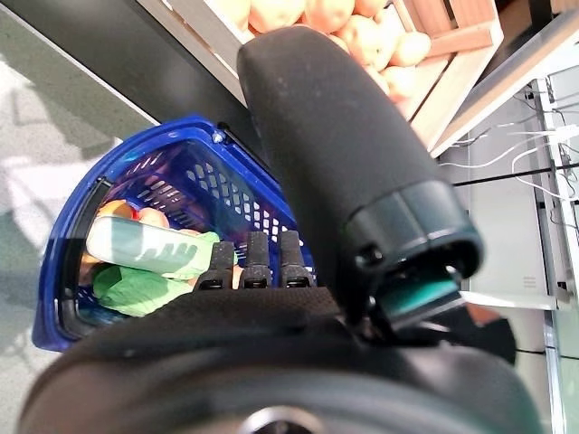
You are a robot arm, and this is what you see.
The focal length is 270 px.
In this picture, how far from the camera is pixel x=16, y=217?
19.0 inches
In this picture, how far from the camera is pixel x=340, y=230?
2.3 inches
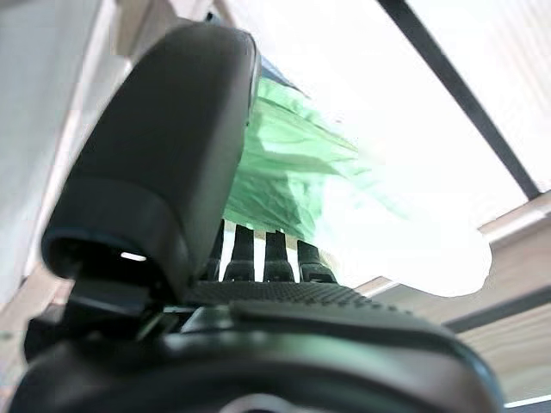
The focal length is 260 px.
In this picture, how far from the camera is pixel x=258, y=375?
1.7 inches
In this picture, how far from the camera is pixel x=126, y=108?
2.5 inches
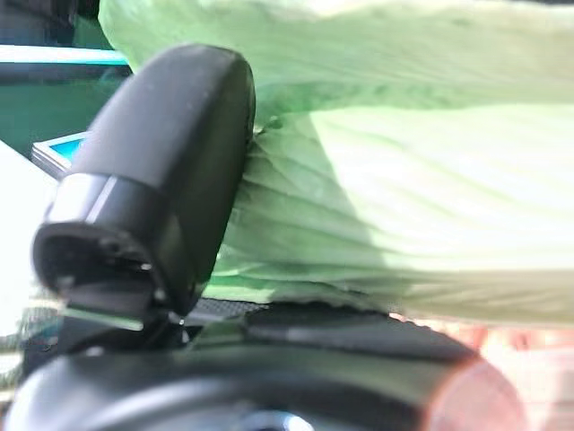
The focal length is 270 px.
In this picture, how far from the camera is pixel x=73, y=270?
2.1 inches
